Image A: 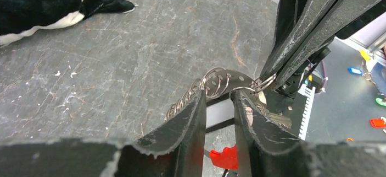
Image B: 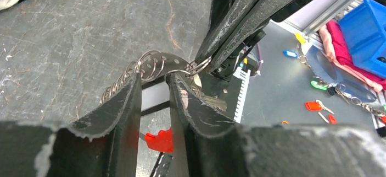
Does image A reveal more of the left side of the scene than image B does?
yes
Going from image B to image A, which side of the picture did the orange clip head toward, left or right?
right
